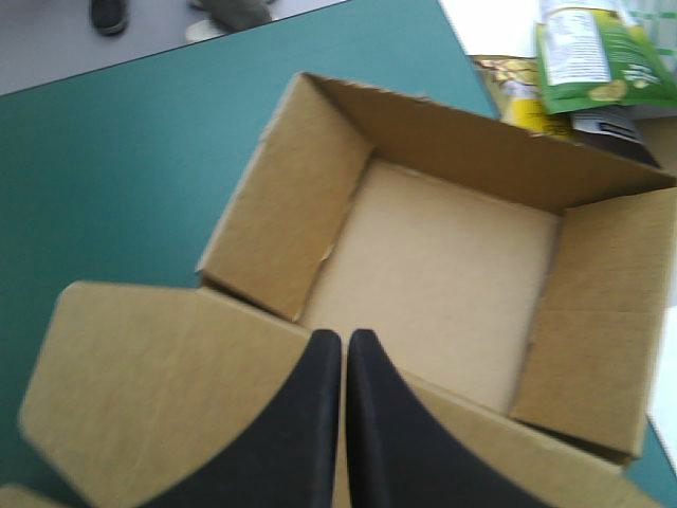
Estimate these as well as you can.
Camera-wise, the point at [533, 419] or the tray seen at [435, 275], which is closer? point at [533, 419]
need distance the tray seen at [435, 275] to the point at [308, 322]
Measure in centimeters. Number only. 11.4
When you look at this photo, can you tell me which of the two, the point at [149, 29] or the point at [154, 209], is positioned farther away from the camera that took it? point at [149, 29]
